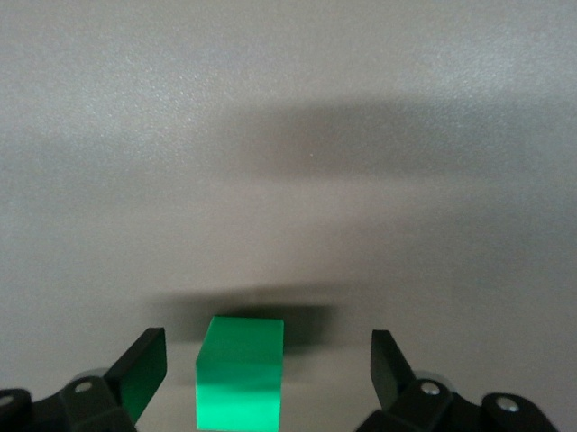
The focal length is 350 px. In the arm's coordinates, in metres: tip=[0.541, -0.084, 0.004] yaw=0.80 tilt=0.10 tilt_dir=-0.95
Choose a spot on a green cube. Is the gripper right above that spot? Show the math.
Green cube: at (239, 362)
Where the gripper would land: (269, 351)
Offset right in the image: about -0.010 m
Offset up in the image: about 0.011 m (measured parallel to the ground, though from here the point appears below the landing spot)
Image right, in the arm's axes = (cos(yaw), sin(yaw)) = (cos(0.80), sin(0.80)) = (0.697, 0.717)
Image up, in the arm's axes = (-sin(yaw), cos(yaw)) = (-0.717, 0.697)
Move = offset right * image right + offset up * image up = -0.010 * (0.697, 0.717) + 0.011 * (-0.717, 0.697) = (-0.015, 0.000) m
New position = tip + move = (0.541, -0.084) + (-0.015, 0.000) = (0.526, -0.084) m
Length of the move = sqrt((-0.015)^2 + 0.000^2) = 0.015 m
Lined up (within 0.02 m)? 0.015 < 0.02, so yes
